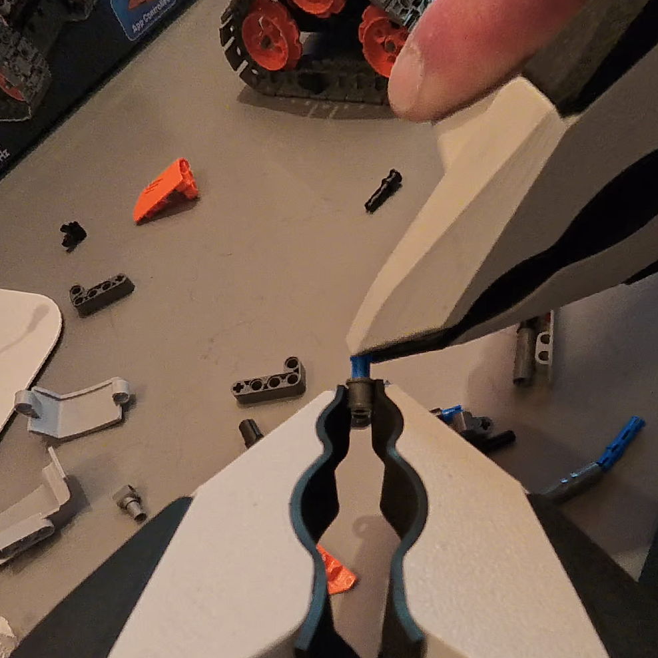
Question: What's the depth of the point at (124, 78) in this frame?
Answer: 43.7 centimetres

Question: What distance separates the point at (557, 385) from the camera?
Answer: 20.4 centimetres

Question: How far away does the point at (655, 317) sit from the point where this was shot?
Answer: 21.2 centimetres

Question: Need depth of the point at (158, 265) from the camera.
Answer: 30.7 centimetres

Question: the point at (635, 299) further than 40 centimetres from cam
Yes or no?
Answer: no

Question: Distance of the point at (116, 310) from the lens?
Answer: 29.5 centimetres

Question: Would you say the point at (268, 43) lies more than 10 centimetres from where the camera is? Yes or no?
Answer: yes

